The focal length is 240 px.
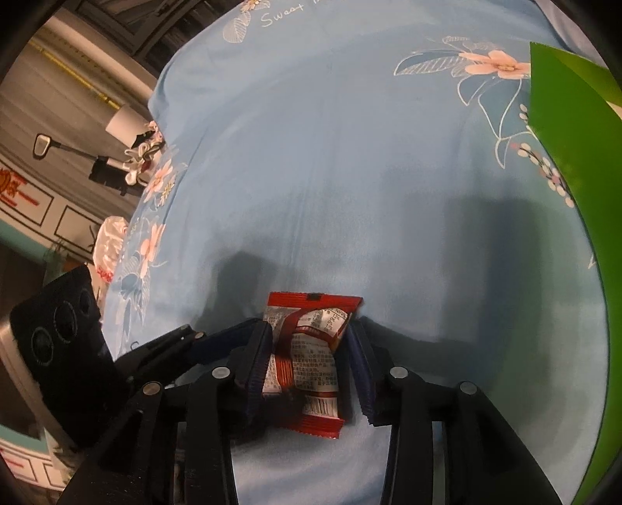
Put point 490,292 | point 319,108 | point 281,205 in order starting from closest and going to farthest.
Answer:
point 490,292, point 281,205, point 319,108

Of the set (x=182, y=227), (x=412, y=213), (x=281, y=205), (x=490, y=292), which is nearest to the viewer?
(x=490, y=292)

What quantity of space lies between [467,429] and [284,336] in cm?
9.1

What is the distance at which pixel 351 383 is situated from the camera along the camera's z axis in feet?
0.34

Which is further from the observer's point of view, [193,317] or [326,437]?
[193,317]

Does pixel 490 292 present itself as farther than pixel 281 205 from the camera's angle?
No

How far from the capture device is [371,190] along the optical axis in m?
0.13

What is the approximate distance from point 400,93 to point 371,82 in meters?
0.04

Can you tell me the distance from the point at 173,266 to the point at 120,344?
0.17 metres

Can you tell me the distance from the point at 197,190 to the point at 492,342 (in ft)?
1.02

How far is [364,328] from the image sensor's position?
0.11 m

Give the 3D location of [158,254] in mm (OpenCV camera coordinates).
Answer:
(-189, -14, 260)

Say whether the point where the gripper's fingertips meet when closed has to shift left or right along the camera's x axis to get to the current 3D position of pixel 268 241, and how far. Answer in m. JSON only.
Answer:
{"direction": "left", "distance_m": 0.028}

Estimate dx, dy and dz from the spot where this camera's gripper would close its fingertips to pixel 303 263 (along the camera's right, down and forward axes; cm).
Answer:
(-0.4, -3.8, 0.9)

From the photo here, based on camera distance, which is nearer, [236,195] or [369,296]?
[369,296]

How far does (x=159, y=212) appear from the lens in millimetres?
315

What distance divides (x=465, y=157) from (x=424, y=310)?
0.296ft

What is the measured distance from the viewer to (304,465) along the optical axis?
0.310 feet

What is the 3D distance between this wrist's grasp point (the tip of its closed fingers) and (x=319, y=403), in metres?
0.04

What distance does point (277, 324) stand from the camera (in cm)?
12.1

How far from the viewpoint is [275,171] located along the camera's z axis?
18.6 centimetres

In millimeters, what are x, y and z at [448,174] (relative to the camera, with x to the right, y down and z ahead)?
(76, -49, 108)

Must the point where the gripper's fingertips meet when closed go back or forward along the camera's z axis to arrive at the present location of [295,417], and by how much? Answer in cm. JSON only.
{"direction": "back", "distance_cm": 2.9}

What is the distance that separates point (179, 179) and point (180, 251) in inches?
6.54

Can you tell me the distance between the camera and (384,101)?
0.495ft

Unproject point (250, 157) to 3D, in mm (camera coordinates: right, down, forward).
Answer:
(-60, -110, 221)

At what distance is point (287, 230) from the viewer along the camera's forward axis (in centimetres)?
15.3
